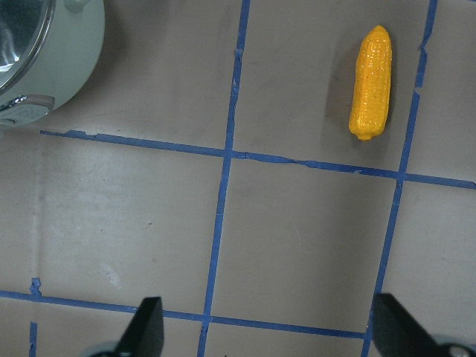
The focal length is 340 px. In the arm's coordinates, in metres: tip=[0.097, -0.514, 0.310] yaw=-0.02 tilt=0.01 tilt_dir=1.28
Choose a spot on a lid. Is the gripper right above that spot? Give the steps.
Lid: pixel (25, 18)
Going straight down, the gripper lands at: (248, 202)
Error right in the picture ≈ -0.258 m
Error up in the picture ≈ 0.227 m
Picture right, in the arm's axes = (cos(yaw), sin(yaw)) = (cos(-0.02), sin(-0.02)) = (1.000, -0.020)
Picture up, in the arm's axes = (-sin(yaw), cos(yaw)) = (0.020, 1.000)
Move = error right × picture right + error up × picture up = -0.258 × (1.000, -0.020) + 0.227 × (0.020, 1.000) = (-0.253, 0.232) m
New position = tip + move = (0.097, -0.514) + (-0.253, 0.232) = (-0.156, -0.282) m
Length of the move = √((-0.253)² + 0.232²) = 0.343 m
Lined up (within 0.02 m)? 0.343 ≥ 0.02, so no
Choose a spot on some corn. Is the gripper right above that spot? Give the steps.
Corn: pixel (369, 113)
Going straight down, the gripper lands at: (248, 202)
Error right in the picture ≈ 0.147 m
Error up in the picture ≈ 0.114 m
Picture right, in the arm's axes = (cos(yaw), sin(yaw)) = (cos(-0.02), sin(-0.02)) = (1.000, -0.020)
Picture up, in the arm's axes = (-sin(yaw), cos(yaw)) = (0.020, 1.000)
Move = error right × picture right + error up × picture up = 0.147 × (1.000, -0.020) + 0.114 × (0.020, 1.000) = (0.149, 0.111) m
New position = tip + move = (0.097, -0.514) + (0.149, 0.111) = (0.246, -0.403) m
Length of the move = √(0.149² + 0.111²) = 0.186 m
Lined up (within 0.02 m)? 0.186 ≥ 0.02, so no
